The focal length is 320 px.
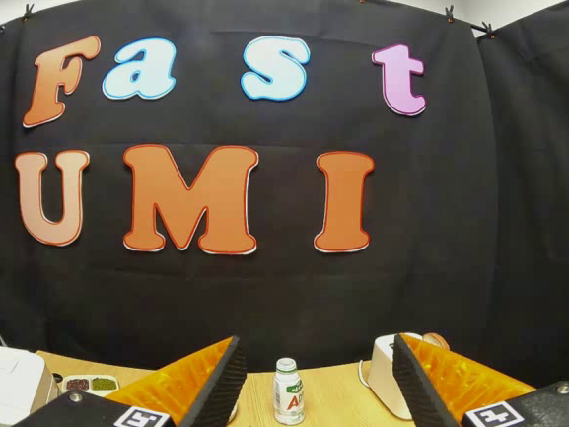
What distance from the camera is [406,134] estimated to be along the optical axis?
34.68 inches

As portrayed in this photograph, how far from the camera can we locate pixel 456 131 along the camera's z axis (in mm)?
903

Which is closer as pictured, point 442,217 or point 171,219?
point 171,219

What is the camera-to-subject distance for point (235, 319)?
0.833 meters

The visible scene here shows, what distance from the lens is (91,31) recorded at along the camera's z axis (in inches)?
28.44

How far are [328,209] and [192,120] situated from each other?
459 mm

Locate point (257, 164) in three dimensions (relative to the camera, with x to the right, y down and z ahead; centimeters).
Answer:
(-7.1, -14.5, 81.8)

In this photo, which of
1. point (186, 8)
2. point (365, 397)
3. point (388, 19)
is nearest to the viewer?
point (365, 397)

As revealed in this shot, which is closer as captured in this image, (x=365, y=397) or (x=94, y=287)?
(x=365, y=397)

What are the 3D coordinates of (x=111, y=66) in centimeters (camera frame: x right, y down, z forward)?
(-53.0, -48.3, 74.8)

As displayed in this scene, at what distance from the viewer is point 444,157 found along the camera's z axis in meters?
0.900

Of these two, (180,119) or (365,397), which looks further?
(180,119)

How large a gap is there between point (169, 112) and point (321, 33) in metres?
0.537

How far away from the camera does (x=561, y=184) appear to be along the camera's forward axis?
654 mm

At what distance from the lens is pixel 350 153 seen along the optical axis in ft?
2.805

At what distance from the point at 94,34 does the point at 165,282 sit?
2.988 ft

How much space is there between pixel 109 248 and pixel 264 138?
1.794 feet

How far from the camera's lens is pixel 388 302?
89.4 cm

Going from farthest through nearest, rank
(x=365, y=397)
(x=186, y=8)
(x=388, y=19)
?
(x=388, y=19)
(x=186, y=8)
(x=365, y=397)

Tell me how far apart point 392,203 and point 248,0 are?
2.838ft

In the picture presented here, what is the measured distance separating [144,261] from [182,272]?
112mm

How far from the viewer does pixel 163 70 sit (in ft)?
2.538

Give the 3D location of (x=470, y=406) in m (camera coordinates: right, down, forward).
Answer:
(0.060, 0.076, 0.074)
